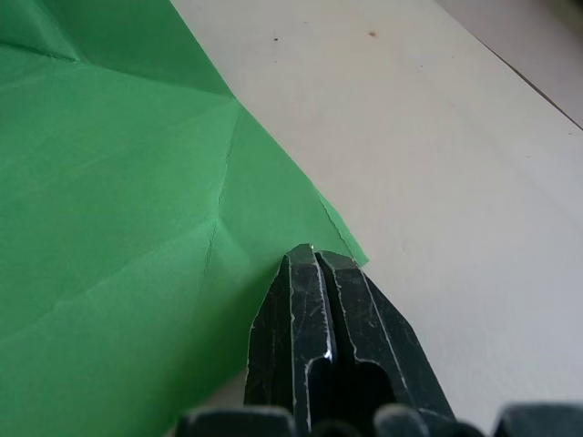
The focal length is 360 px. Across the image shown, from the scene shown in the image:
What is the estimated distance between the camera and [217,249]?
10.0 cm

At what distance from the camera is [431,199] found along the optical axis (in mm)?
127

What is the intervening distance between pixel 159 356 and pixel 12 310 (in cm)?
3.6

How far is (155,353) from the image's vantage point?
85mm

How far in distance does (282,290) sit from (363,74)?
0.376 ft

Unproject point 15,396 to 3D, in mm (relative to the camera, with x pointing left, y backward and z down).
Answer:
(60, -76, 39)

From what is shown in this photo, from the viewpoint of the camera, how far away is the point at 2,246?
8.9 centimetres

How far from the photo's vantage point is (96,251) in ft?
0.304

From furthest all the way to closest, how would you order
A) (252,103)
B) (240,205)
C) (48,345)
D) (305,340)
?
(252,103) > (240,205) > (48,345) > (305,340)

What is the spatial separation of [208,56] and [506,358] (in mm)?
144

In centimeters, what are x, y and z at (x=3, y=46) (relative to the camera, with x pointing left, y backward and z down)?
(9.7, -11.8, -5.7)

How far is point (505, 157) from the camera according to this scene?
0.146 m

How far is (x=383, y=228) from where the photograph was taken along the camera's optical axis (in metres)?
0.118

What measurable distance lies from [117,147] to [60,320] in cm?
5.3

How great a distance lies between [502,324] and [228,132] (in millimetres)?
106

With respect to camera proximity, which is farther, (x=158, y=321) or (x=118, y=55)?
(x=118, y=55)

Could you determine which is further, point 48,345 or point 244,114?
point 244,114

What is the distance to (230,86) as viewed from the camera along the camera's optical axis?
0.133 metres

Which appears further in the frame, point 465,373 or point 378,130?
point 378,130

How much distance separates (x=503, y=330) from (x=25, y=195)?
14.4 centimetres

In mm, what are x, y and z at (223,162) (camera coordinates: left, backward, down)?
(22, -113, -17)

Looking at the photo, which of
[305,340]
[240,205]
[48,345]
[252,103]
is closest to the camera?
[305,340]

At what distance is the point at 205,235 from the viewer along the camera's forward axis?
0.101m
